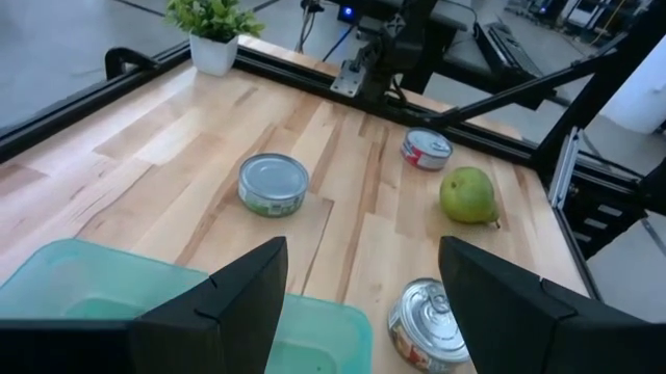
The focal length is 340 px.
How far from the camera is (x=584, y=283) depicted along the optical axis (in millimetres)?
460

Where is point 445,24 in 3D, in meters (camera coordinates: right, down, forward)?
(0.280, -0.423, 0.853)

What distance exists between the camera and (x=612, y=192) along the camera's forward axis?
2.167 feet

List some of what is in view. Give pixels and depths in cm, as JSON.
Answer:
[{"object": "pear", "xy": [467, 195], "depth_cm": 45.6}]

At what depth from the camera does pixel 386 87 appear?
660 mm

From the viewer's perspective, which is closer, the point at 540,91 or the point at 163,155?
the point at 163,155

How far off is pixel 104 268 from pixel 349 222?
10.38 inches

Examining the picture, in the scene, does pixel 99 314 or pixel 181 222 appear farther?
pixel 181 222

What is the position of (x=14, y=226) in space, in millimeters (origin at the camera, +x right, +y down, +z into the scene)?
(-307, 35, 318)

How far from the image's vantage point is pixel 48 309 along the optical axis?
261 mm

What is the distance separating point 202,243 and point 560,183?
23.45 inches

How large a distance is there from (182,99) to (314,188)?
27.6cm

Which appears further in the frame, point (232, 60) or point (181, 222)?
point (232, 60)

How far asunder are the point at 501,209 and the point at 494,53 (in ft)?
1.90

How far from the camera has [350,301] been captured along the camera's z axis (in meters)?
0.35

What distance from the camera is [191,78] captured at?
1.978 feet

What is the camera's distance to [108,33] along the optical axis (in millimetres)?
2474

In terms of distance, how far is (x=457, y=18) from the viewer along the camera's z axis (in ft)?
2.87
